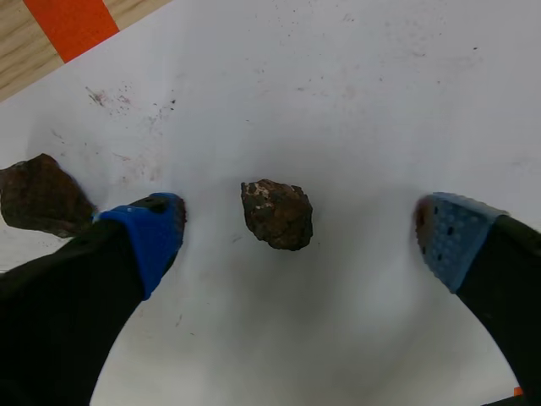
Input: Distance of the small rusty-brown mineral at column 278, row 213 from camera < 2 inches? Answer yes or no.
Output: No.
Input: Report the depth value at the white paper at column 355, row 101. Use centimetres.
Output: Roughly 10.3 centimetres from the viewpoint.
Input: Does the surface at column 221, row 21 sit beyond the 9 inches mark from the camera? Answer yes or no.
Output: No.
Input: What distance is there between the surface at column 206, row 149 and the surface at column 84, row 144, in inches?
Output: Somewhere around 1.6 inches.
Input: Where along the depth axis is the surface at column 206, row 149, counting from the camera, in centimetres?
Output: Close to 11.0 centimetres.
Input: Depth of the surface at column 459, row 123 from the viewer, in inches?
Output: Around 4.2 inches.
